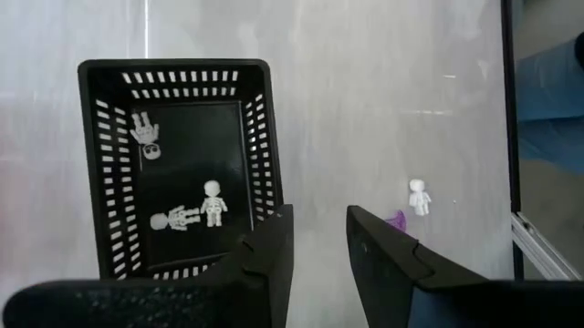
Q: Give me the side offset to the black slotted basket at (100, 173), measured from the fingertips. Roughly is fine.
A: Left by 124 millimetres.
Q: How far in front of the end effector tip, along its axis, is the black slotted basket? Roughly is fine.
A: 62 millimetres.
